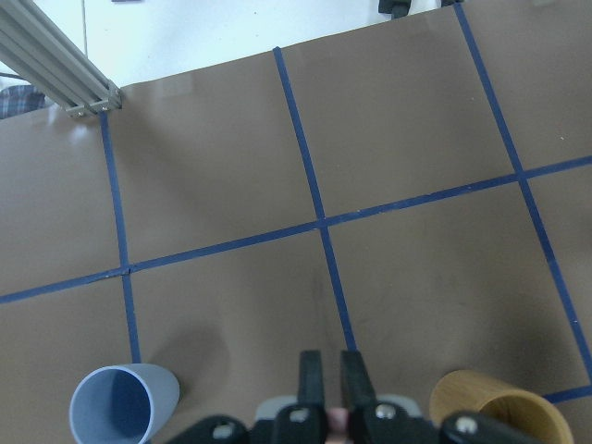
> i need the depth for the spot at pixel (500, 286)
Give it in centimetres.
47.4
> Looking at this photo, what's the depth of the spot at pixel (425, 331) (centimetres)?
47.2
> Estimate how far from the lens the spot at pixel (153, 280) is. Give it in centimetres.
51.1
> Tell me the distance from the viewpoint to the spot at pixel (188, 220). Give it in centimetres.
52.2
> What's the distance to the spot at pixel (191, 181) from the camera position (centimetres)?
53.2
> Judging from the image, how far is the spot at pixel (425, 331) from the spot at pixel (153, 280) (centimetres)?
31.7
